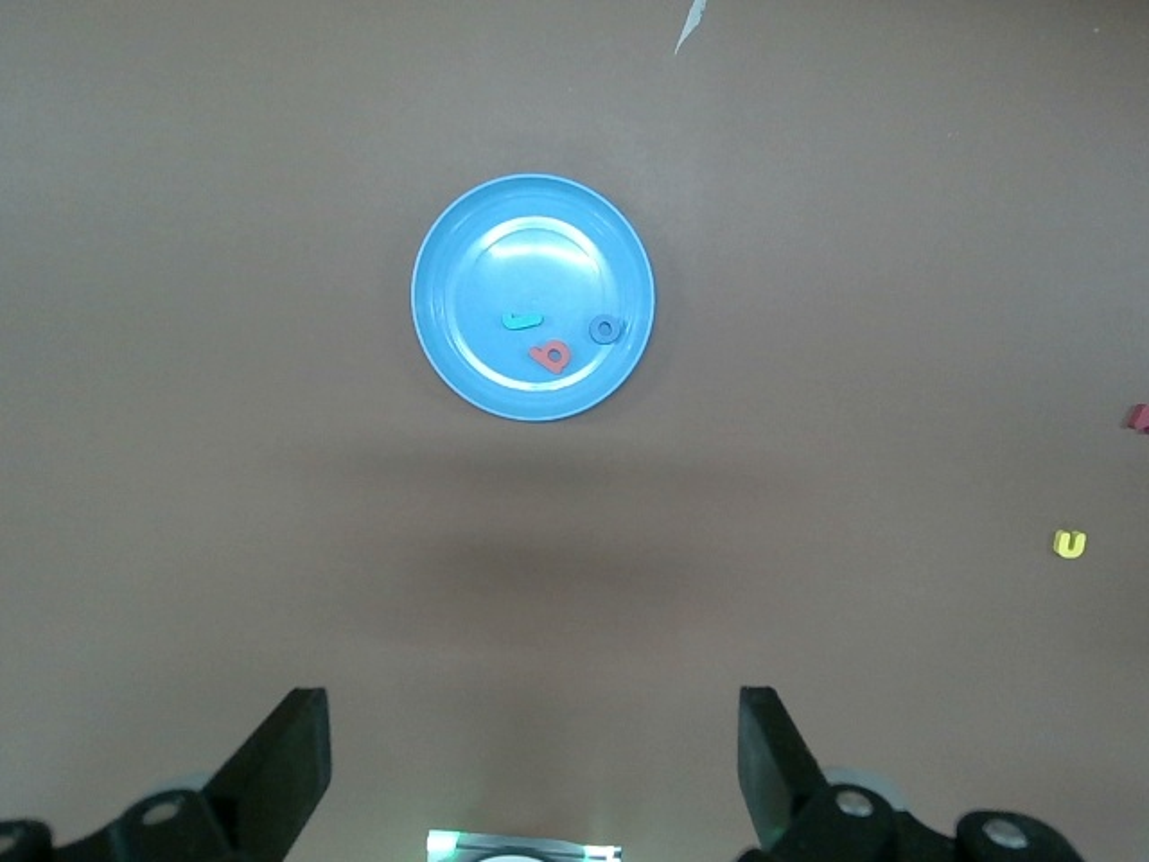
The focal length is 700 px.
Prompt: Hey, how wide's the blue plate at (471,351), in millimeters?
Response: Probably around 200 millimeters.

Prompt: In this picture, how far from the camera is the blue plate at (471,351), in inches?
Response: 23.1 inches, roughly.

